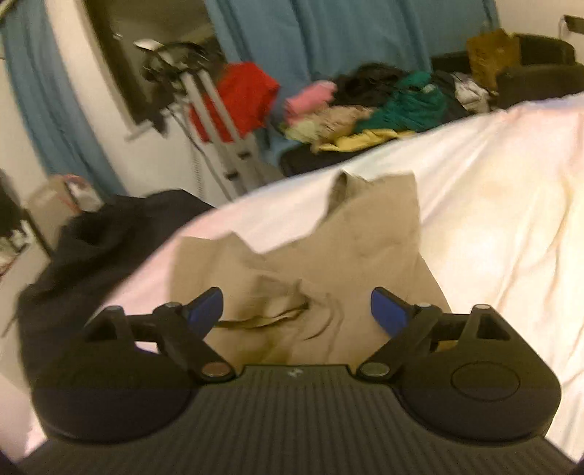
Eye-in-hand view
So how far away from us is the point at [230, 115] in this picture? 37.4 inches
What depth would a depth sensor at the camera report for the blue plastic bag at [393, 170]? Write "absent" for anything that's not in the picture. absent
